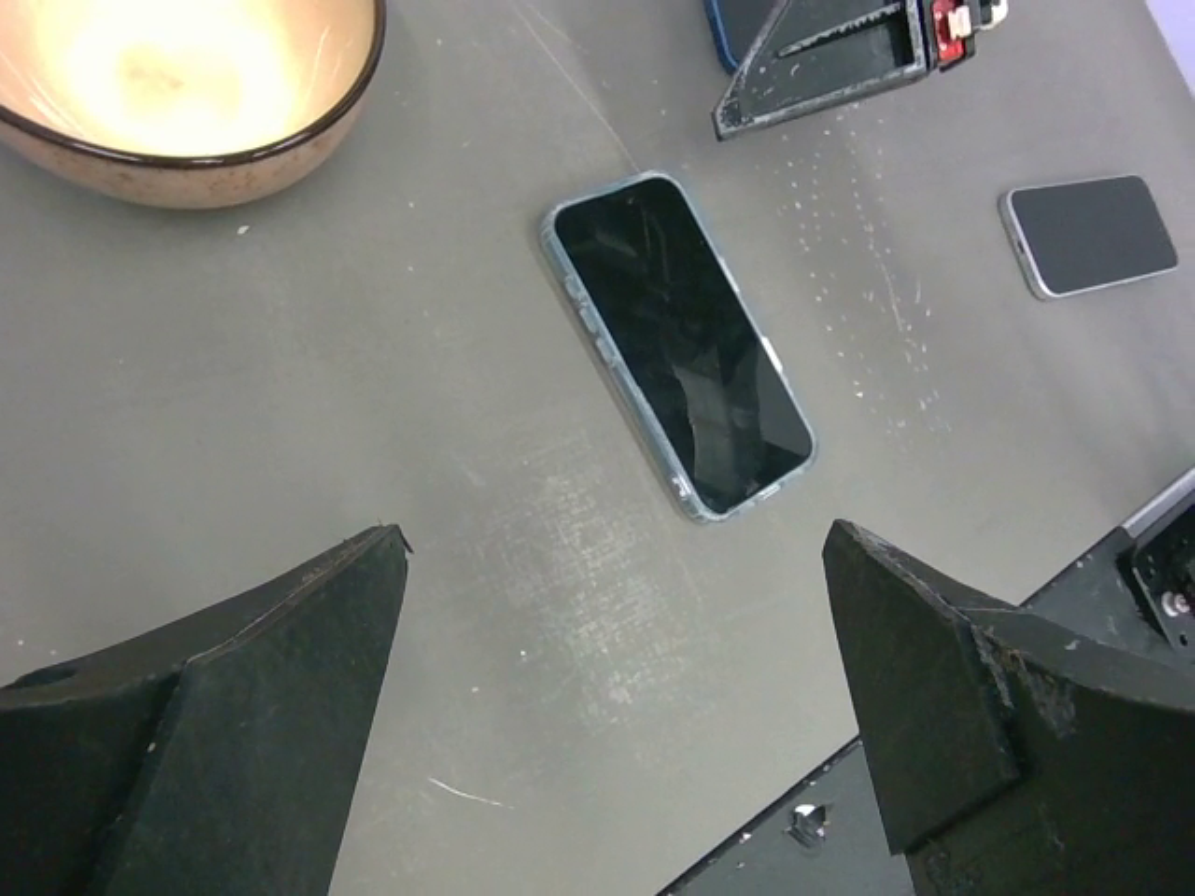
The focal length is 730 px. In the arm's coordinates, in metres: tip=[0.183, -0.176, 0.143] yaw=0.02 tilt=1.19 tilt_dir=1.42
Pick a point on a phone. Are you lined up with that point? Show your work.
Phone: pixel (682, 344)
Spot straight below the gripper: (471, 595)
Gap right in the image ≈ 0.082 m
Gap up in the image ≈ 0.108 m
Image right, in the arm's axes = (cos(yaw), sin(yaw)) = (cos(0.02), sin(0.02)) = (1.000, 0.020)
Image up, in the arm's axes = (-sin(yaw), cos(yaw)) = (-0.020, 1.000)
Move = gap right · image right + gap up · image up = 0.082 · (1.000, 0.020) + 0.108 · (-0.020, 1.000) = (0.080, 0.110) m
Target = tip + move = (0.183, -0.176) + (0.080, 0.110) = (0.263, -0.066) m
Distance to move = √(0.080² + 0.110²) = 0.136 m
Lined up (within 0.02 m)? 0.136 ≥ 0.02, so no
